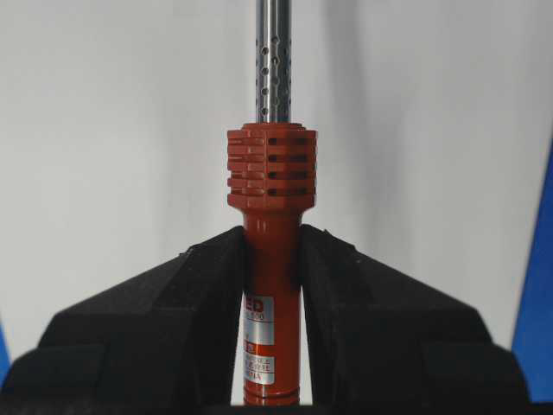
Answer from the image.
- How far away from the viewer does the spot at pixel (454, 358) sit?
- The z-distance from the camera to the spot at pixel (454, 358) is 7.5 centimeters.
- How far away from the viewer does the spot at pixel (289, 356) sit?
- The z-distance from the camera to the spot at pixel (289, 356) is 15.4 centimeters.
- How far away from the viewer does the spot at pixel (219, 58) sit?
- The z-distance from the camera to the spot at pixel (219, 58) is 20.7 centimeters.
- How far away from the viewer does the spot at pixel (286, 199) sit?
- The z-distance from the camera to the spot at pixel (286, 199) is 14.6 centimeters.
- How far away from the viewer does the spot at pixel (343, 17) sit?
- The z-distance from the camera to the spot at pixel (343, 17) is 20.5 centimeters.
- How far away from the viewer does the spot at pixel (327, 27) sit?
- The z-distance from the camera to the spot at pixel (327, 27) is 20.6 centimeters.
